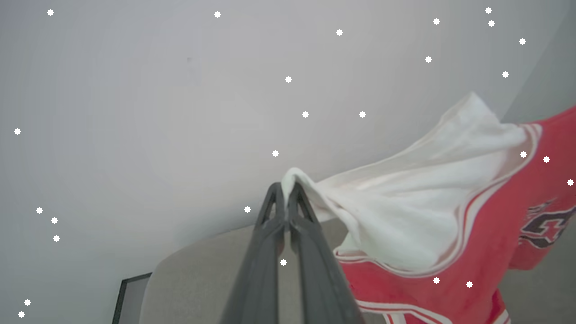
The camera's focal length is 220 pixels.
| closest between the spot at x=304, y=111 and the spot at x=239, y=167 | The spot at x=304, y=111 |
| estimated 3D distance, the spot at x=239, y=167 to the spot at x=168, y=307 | 302 mm |
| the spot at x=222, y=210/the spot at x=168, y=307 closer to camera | The spot at x=168, y=307 |
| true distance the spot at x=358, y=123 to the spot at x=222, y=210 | 410 mm |
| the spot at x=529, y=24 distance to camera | 370 mm |
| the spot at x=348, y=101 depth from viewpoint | 427 mm |
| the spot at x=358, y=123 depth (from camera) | 469 mm |
